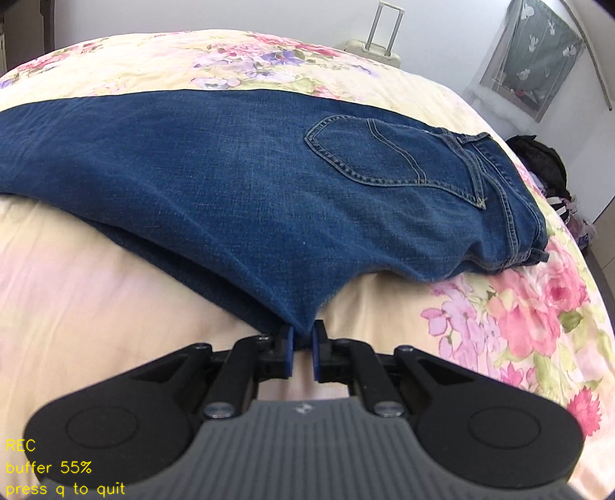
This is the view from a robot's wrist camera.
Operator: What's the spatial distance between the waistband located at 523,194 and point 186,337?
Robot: Roughly 15.0 in
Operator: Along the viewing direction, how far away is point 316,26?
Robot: Roughly 56.5 in
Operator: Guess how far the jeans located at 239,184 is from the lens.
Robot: Roughly 8.2 in
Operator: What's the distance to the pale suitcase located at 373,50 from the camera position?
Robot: Roughly 55.8 in
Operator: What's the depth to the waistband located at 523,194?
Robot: Roughly 10.8 in
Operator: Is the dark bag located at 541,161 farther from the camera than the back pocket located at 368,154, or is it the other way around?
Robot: The dark bag
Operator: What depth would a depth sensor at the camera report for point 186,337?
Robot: Roughly 6.0 in
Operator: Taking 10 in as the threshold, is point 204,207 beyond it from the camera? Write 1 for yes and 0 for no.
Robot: 0
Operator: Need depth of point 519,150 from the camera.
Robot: Roughly 68.1 in
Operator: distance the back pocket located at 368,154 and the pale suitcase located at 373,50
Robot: Roughly 67.1 in
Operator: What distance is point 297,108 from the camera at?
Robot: Roughly 11.9 in
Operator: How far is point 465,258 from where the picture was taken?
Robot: Roughly 8.6 in
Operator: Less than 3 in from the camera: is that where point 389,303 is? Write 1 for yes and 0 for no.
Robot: 0
